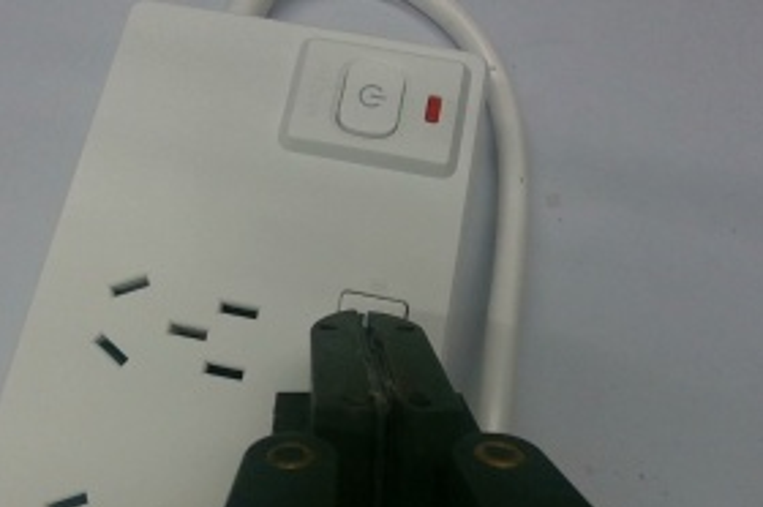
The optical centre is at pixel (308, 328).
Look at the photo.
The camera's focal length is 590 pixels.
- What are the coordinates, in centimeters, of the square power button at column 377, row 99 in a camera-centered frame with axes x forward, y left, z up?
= (12.7, -1.5, 4.9)
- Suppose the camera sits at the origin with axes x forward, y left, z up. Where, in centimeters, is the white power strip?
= (12.5, 0.7, 3.0)
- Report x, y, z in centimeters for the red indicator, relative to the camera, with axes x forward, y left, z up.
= (12.7, -2.7, 4.9)
